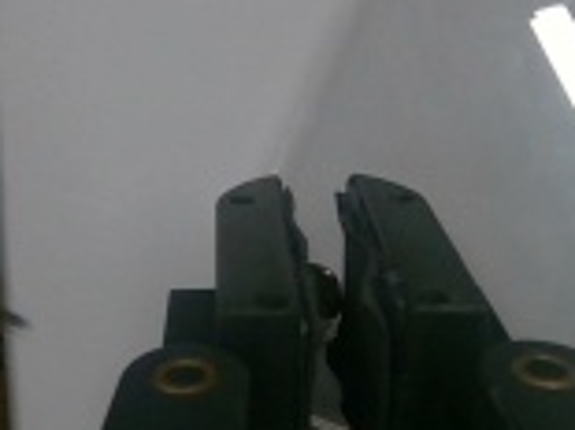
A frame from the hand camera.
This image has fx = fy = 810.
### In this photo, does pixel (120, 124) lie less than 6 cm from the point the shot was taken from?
No.

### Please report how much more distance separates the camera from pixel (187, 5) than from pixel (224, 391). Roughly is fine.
8 cm.

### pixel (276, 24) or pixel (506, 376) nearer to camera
Pixel (506, 376).

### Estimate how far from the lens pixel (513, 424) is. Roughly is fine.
6 cm.

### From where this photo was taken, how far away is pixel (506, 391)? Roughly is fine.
7 cm.

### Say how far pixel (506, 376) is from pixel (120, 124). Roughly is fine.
9 cm.

